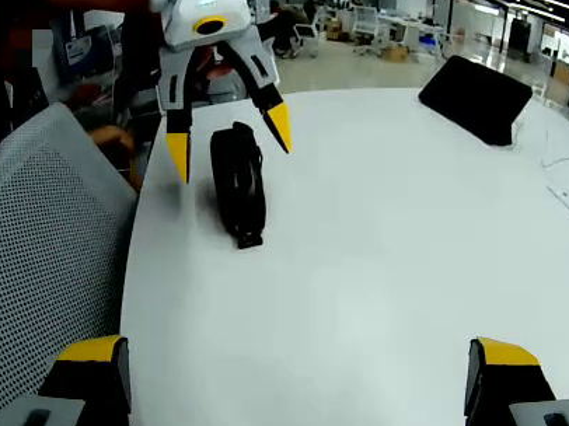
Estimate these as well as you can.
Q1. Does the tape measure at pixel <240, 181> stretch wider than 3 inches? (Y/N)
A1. N.

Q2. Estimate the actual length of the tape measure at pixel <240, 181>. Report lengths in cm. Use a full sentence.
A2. Based on the photo, the length of the tape measure at pixel <240, 181> is estimated at 12.0 centimeters.

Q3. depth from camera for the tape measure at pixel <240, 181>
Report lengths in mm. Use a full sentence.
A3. The camera sees the tape measure at pixel <240, 181> at a depth of 267 millimeters.

